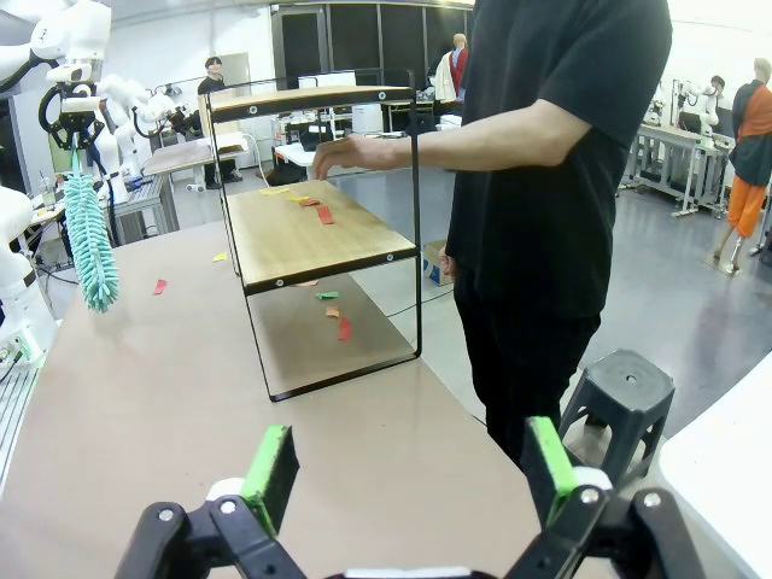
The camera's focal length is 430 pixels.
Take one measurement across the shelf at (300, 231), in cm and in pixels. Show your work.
Actual size: about 20.0 cm
Opposite edges: (235, 246), (374, 214)
Size in pixels = sqrt((374 - 235)^2 + (246 - 214)^2) = 143 px
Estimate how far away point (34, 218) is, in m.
1.79
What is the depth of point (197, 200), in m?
3.84
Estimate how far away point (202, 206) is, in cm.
365.6
